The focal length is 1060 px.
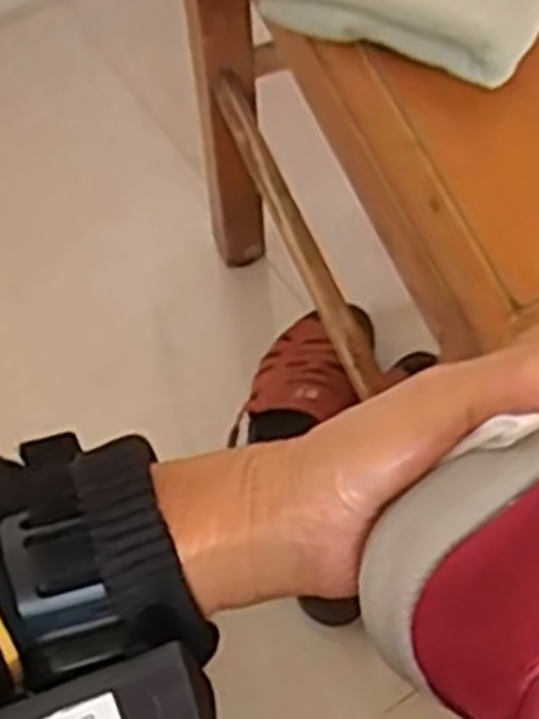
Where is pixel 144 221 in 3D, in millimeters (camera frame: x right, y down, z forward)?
(-111, -121, 974)

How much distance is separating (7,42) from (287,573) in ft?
2.834

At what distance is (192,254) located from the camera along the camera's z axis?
97.3 centimetres

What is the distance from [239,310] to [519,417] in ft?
2.278

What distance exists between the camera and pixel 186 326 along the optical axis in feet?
3.233

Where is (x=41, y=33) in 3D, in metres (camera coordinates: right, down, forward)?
(-0.220, -0.314, 1.088)

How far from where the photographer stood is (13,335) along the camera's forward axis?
38.37 inches

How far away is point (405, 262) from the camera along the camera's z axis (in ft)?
1.561

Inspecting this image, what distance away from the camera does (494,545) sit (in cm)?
28.3

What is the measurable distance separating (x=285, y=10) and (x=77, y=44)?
68.3 cm

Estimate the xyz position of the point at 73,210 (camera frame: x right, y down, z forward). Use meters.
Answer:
(-0.173, -0.130, 0.977)

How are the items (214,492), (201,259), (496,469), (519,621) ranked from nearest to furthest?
1. (519,621)
2. (496,469)
3. (214,492)
4. (201,259)

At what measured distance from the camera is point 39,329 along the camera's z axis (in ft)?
3.210

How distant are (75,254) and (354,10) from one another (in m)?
0.551

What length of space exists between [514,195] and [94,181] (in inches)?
23.24

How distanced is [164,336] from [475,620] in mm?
737

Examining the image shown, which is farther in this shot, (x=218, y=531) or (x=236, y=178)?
(x=236, y=178)

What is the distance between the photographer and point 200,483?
334 mm

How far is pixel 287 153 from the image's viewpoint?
100.3 centimetres

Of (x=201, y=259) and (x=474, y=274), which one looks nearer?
(x=474, y=274)

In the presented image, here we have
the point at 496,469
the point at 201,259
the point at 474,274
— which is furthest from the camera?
the point at 201,259

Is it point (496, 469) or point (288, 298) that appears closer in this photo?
point (496, 469)

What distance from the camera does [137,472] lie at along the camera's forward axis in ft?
1.114
